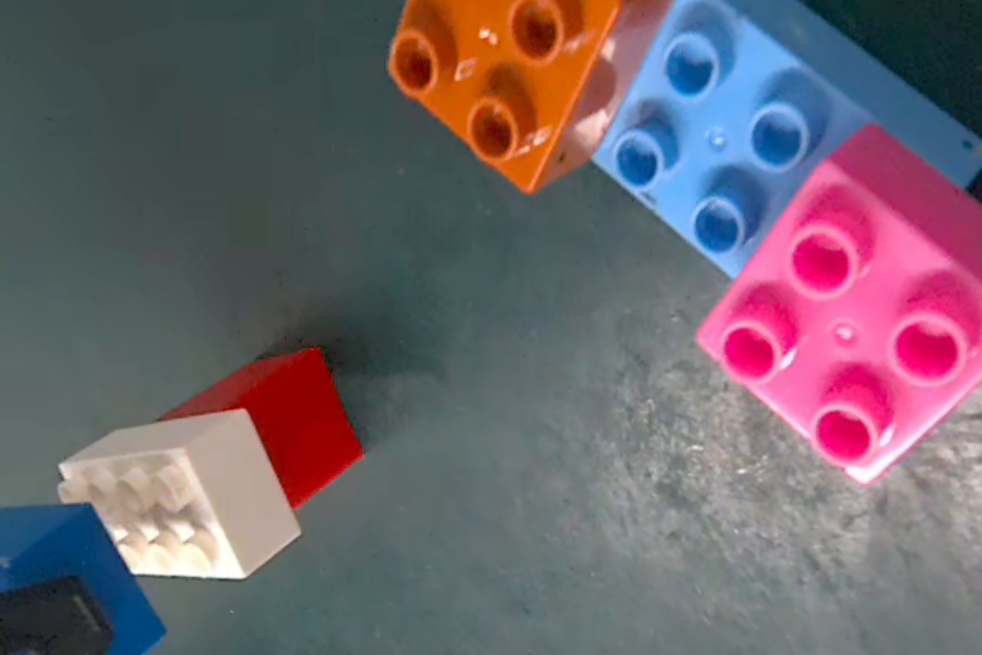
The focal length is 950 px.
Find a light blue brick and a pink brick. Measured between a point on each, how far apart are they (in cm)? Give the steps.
Light blue brick: at (754, 92), depth ≈ 14.1 cm
Pink brick: at (886, 299), depth ≈ 12.4 cm
Gap in the image plane ≈ 3.3 cm
Depth gap = 14.1 - 12.4 = 1.7 cm
Straight-line distance = sqrt(gap in the image plane^2 + depth gap^2) = sqrt(3.3^2 + 1.7^2) = 3.7 cm
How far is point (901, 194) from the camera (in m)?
0.12
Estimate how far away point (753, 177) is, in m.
0.15
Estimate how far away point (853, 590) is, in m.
0.19
